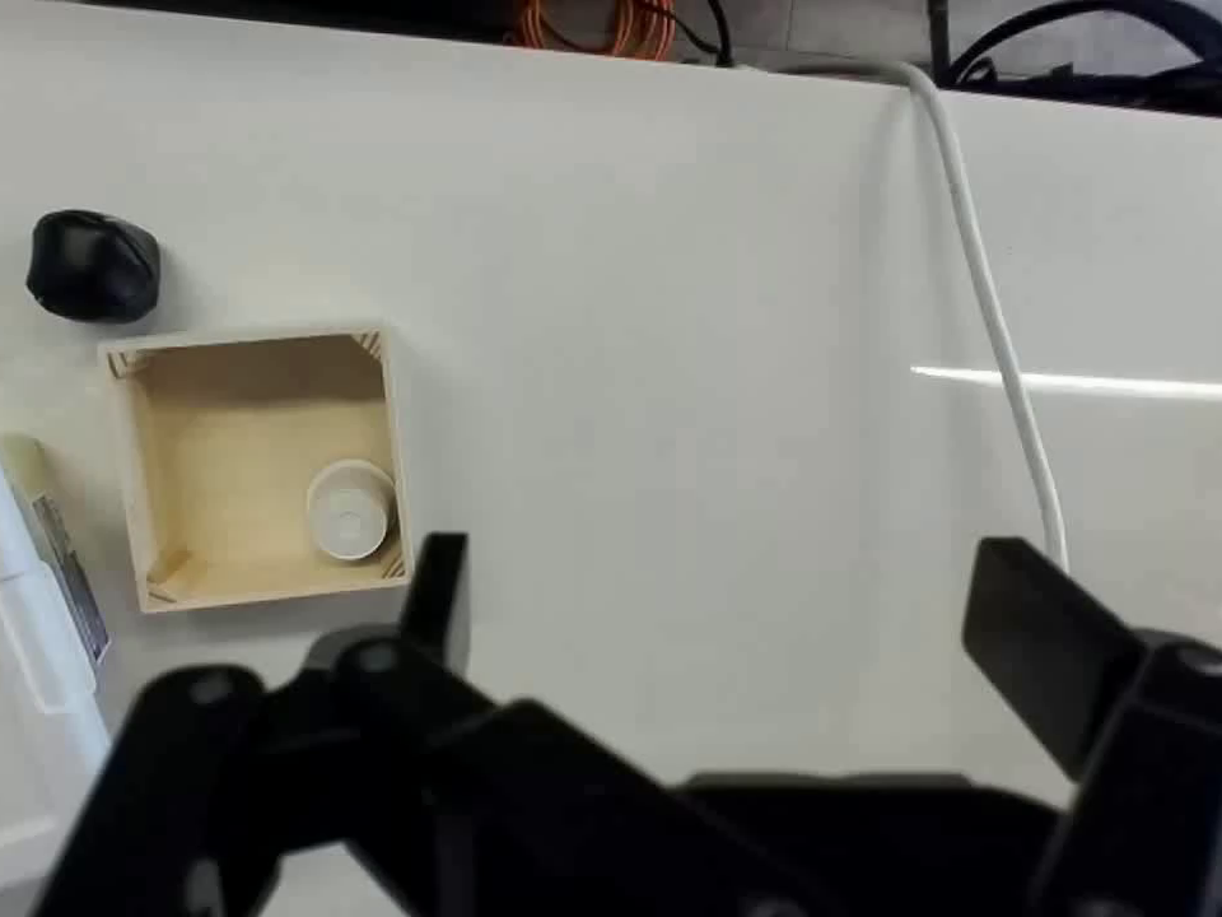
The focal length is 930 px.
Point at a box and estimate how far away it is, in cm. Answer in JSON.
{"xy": [247, 409], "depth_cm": 50.4}
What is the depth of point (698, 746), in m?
0.590
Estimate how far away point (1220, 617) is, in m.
0.633
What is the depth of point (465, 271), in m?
0.508
